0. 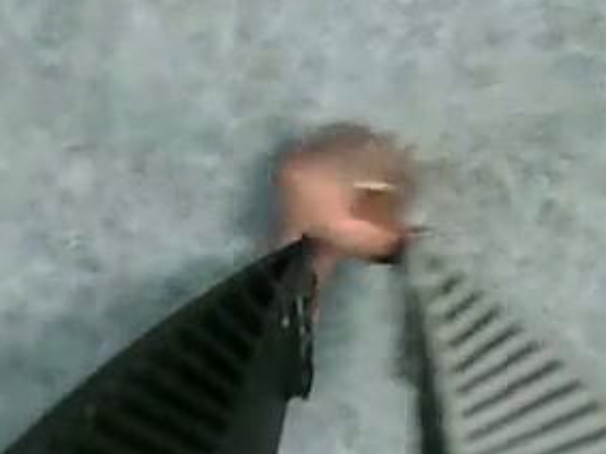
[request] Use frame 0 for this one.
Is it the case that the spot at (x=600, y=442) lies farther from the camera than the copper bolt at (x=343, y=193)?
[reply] no
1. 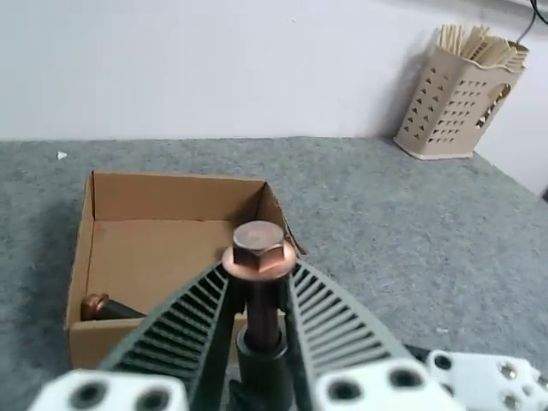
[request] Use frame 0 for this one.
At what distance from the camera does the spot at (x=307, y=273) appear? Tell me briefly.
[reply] It's 4.7 inches away.
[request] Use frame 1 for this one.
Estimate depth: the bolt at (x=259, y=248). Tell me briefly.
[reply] Around 4.3 inches.
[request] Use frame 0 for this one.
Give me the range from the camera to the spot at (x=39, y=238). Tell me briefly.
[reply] The camera is 5.1 inches from the spot at (x=39, y=238).
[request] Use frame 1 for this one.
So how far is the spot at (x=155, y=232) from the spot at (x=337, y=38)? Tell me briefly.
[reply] I'd say 13.3 inches.
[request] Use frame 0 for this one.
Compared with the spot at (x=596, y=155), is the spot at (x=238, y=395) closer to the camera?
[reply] yes
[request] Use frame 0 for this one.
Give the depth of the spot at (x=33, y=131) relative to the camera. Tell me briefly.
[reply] I'd say 4.8 inches.
